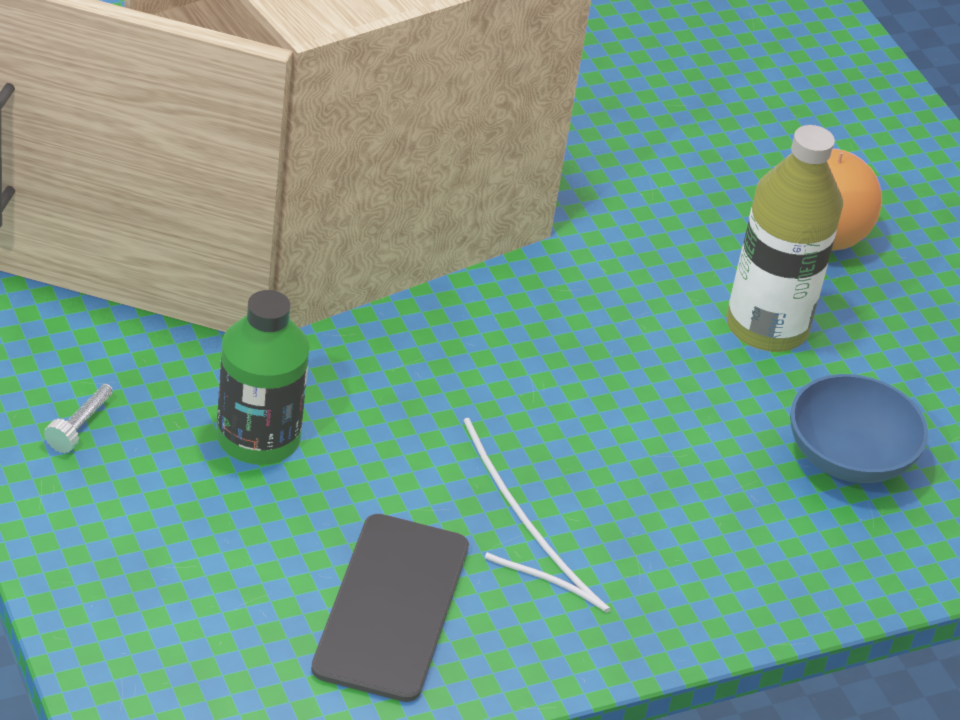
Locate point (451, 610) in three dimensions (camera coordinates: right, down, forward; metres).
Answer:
(-0.020, 0.175, 1.912)

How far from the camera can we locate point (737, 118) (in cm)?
235.7

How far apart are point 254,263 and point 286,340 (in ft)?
0.388

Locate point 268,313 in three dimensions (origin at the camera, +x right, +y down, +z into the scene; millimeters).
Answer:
(-148, -33, 1920)

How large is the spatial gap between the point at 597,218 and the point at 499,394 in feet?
0.758

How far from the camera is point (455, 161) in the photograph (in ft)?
6.837

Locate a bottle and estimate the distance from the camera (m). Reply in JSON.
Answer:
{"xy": [787, 246], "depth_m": 2.071}

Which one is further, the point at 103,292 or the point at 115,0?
the point at 115,0

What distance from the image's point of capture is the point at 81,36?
6.350 ft

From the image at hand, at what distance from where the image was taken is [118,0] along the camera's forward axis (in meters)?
2.380

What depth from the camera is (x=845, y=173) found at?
7.201ft

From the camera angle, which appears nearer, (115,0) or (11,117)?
(11,117)

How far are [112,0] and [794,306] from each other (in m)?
0.677

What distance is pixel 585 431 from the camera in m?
2.056

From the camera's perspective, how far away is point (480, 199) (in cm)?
213.1

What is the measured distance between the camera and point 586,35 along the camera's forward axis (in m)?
2.420

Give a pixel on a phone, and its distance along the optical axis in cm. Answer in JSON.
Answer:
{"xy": [390, 608], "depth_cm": 189.6}

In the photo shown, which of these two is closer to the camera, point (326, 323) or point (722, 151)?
point (326, 323)

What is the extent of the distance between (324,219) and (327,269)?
0.053 m
